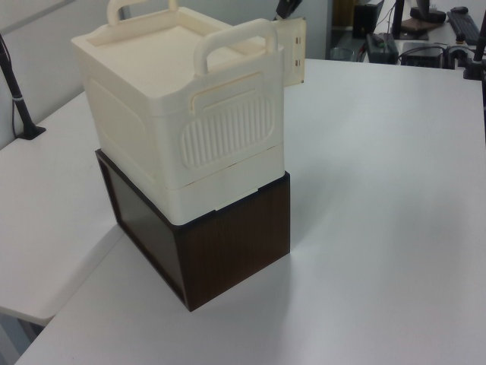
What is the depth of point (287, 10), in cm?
100.7
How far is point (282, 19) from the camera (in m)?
1.062
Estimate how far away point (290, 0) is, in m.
0.983
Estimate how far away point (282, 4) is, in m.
1.004
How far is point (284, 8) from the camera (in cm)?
100.9
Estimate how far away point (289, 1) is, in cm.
98.3
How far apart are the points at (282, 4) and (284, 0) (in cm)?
1.7
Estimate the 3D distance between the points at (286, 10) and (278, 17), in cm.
5.0
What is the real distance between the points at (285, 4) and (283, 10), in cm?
3.7
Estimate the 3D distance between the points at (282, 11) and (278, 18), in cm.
3.1
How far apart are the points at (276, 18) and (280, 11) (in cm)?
3.1
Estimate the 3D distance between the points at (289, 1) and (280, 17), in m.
0.074
